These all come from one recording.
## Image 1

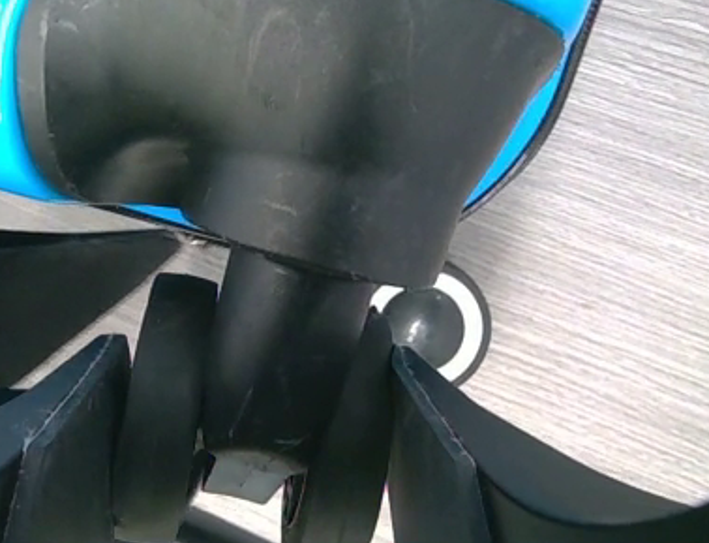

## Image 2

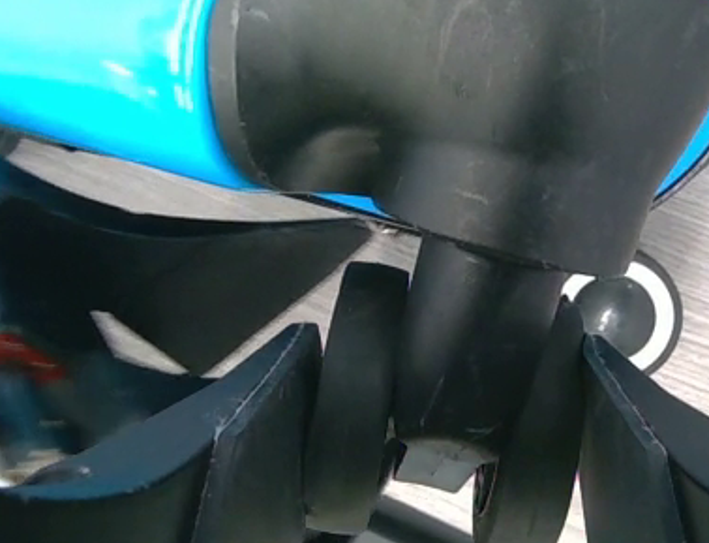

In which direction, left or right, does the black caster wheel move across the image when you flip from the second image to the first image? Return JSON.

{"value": "left"}

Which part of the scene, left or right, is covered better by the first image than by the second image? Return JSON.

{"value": "right"}

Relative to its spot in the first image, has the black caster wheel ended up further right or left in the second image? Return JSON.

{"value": "right"}

